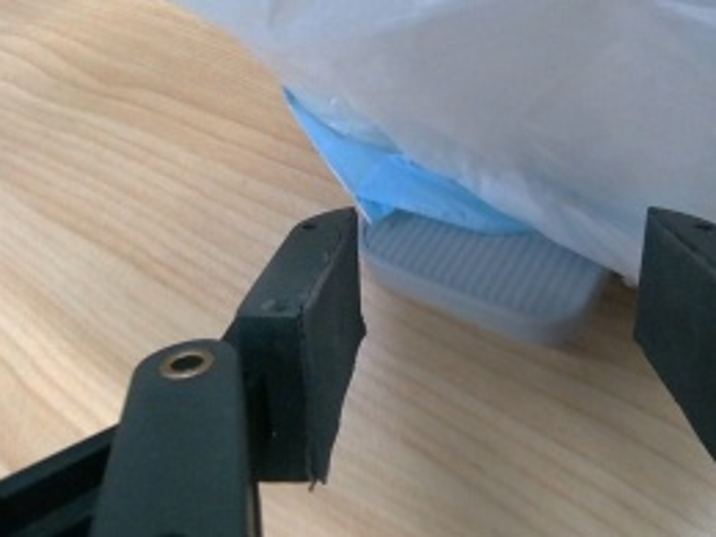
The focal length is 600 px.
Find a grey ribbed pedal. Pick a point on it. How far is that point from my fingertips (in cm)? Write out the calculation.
Where the fingertips would meet: at (495, 254), depth: about 11.2 cm
Grey ribbed pedal: at (508, 282), depth: about 15.2 cm
Ahead = object depth - fingertip depth = 15.2 - 11.2 = 4.0 cm
Right of the fingertips: about 0.6 cm
Down from the fingertips: about 0.9 cm
Distance = sqrt(ahead^2 + right^2 + down^2) = sqrt(4.0^2 + 0.6^2 + 0.9^2) = 4.1 cm
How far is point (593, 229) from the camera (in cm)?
14.0
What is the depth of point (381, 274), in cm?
16.7
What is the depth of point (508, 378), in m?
0.167
